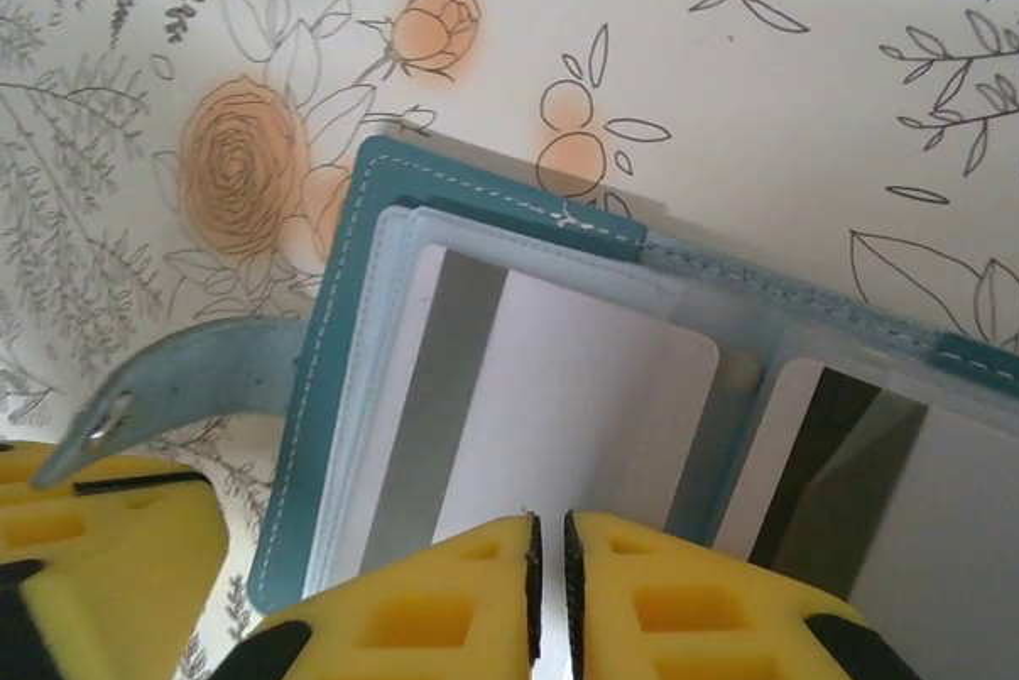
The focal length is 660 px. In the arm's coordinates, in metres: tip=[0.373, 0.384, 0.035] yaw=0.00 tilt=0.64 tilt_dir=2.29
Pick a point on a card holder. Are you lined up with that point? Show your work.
Card holder: at (330, 394)
Spot straight below the gripper: (577, 525)
Gap right in the image: about -0.050 m
Gap up in the image: about 0.018 m
Image right, in the arm's axes = (cos(yaw), sin(yaw)) = (cos(0.00), sin(0.00)) = (1.000, 0.000)
Image up, in the arm's axes = (-sin(yaw), cos(yaw)) = (0.000, 1.000)
Move = gap right * image right + gap up * image up = -0.050 * (1.000, 0.000) + 0.018 * (0.000, 1.000) = (-0.050, 0.018) m
Target = tip + move = (0.373, 0.384) + (-0.050, 0.018) = (0.323, 0.402) m
Length of the move = sqrt((-0.050)^2 + 0.018^2) = 0.053 m
Lined up (within 0.02 m)? 0.053 >= 0.02, so no
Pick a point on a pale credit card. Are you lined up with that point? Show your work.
Pale credit card: at (592, 394)
Spot straight below the gripper: (577, 525)
Gap right in the image: about 0.003 m
Gap up in the image: about 0.020 m
Image right, in the arm's axes = (cos(yaw), sin(yaw)) = (cos(0.00), sin(0.00)) = (1.000, 0.000)
Image up, in the arm's axes = (-sin(yaw), cos(yaw)) = (0.000, 1.000)
Move = gap right * image right + gap up * image up = 0.003 * (1.000, 0.000) + 0.020 * (0.000, 1.000) = (0.003, 0.020) m
Target = tip + move = (0.373, 0.384) + (0.003, 0.020) = (0.376, 0.404) m
Length of the move = sqrt(0.003^2 + 0.020^2) = 0.02022 m
Lined up (within 0.02 m)? 0.02022 >= 0.02, so no
